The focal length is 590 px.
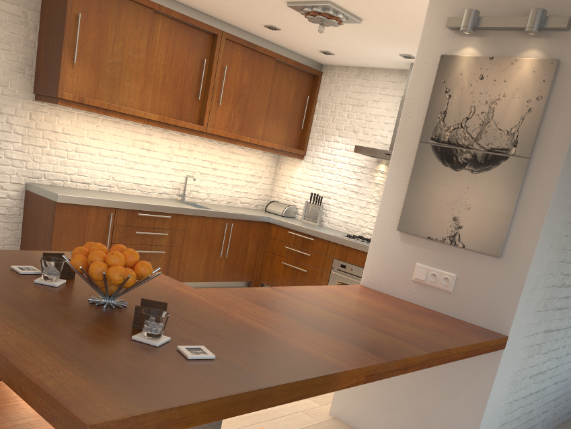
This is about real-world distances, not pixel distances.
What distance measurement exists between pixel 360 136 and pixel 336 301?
436 cm

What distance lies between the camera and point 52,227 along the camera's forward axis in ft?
17.2

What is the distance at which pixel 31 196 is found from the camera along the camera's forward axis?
5.53m

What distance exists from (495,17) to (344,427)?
252 centimetres

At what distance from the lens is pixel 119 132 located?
20.5 feet

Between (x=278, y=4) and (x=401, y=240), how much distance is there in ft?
8.69

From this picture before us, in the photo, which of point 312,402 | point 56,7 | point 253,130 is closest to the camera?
point 312,402

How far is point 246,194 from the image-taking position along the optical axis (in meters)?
7.74

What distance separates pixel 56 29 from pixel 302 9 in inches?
82.0

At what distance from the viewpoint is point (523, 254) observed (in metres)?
3.11

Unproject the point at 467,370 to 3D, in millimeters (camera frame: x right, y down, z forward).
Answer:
(1032, 873, 3237)

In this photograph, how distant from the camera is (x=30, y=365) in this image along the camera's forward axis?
1.50 meters

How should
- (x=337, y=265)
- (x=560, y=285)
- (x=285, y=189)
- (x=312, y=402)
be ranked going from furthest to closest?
(x=285, y=189), (x=337, y=265), (x=312, y=402), (x=560, y=285)

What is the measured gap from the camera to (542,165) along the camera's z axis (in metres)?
3.10

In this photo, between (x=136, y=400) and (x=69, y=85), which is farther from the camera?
(x=69, y=85)

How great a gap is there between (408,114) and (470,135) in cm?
44

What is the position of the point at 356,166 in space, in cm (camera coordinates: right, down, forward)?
(85, -56, 720)

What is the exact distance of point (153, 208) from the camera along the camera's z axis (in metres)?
5.96

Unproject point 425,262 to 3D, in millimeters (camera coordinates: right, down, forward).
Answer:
(827, 286, 3478)

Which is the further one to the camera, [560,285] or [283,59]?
[283,59]

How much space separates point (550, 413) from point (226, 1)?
4358mm

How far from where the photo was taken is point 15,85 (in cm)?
541
